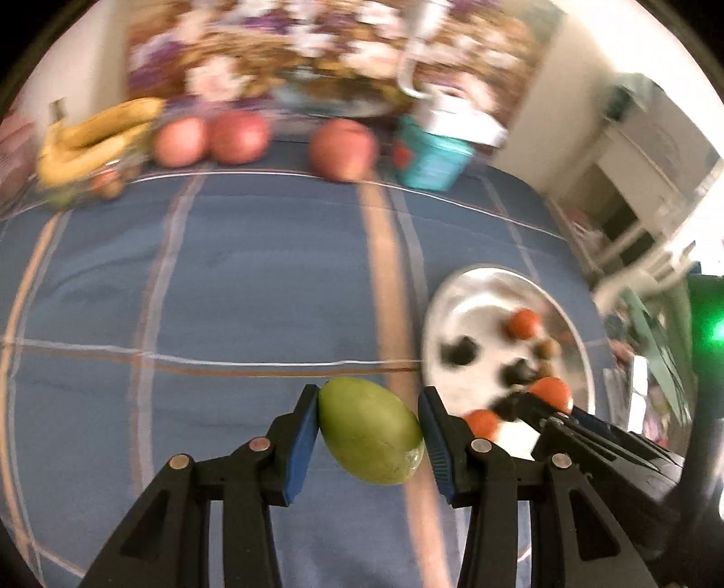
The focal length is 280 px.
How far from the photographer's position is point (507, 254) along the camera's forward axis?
13.41 inches

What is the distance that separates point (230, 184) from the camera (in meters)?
0.256

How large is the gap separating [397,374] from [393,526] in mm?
124

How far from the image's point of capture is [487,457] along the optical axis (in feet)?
0.222

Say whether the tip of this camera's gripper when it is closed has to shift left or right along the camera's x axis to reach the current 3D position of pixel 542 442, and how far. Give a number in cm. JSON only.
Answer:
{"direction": "right", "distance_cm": 7.8}

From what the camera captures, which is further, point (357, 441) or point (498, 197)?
point (498, 197)

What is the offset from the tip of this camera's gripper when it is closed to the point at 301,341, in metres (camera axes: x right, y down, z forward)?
(-0.049, -0.016, 0.079)

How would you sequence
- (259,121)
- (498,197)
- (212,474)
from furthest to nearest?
1. (498,197)
2. (259,121)
3. (212,474)

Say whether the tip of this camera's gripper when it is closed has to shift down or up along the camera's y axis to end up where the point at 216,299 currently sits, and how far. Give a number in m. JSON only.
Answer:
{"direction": "up", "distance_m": 0.049}

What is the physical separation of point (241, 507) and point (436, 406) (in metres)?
0.073

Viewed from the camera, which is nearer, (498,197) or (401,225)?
(401,225)

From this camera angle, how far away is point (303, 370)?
0.661 feet

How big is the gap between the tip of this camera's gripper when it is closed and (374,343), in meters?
0.098

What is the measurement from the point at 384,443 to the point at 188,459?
6.7cm

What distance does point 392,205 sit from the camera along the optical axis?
1.004 ft

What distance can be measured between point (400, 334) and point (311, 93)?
0.323 meters

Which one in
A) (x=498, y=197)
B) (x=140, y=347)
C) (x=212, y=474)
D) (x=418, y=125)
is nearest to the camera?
(x=212, y=474)

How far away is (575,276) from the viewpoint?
0.396 m

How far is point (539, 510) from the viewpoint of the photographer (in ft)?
0.180

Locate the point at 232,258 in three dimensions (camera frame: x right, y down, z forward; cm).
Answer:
(-11.7, -5.2, 22.1)

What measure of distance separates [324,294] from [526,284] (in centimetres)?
22.6

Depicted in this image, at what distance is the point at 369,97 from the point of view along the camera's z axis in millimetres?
289

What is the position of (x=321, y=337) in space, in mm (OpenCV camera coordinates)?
(-35, 16, 216)

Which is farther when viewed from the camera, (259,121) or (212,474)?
(259,121)

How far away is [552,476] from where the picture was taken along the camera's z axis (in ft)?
0.184

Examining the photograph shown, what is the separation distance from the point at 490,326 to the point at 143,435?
0.331 metres

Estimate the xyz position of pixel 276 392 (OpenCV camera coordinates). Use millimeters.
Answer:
(-64, 54, 189)
